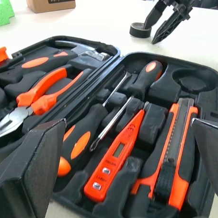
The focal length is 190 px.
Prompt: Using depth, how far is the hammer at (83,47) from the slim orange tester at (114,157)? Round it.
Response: roughly 9 inches

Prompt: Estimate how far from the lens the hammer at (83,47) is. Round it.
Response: roughly 13 inches

